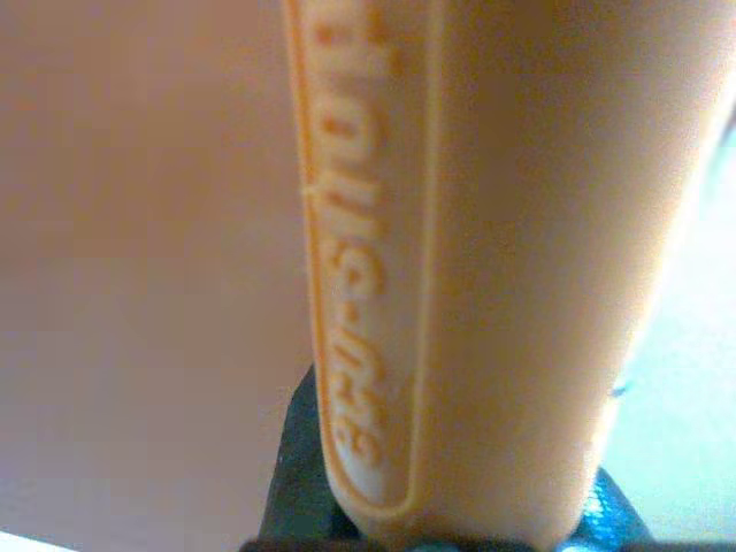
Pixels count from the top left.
Operator: What's the 3D distance point (606, 231) to point (401, 96), in meters?
Robot: 0.024
Operator: How far off is the orange grip at (460, 266) from whoever took this picture, in meters?
Robot: 0.049
Operator: I want to know how far point (598, 285) is from the camera. Use meters.
Robot: 0.049
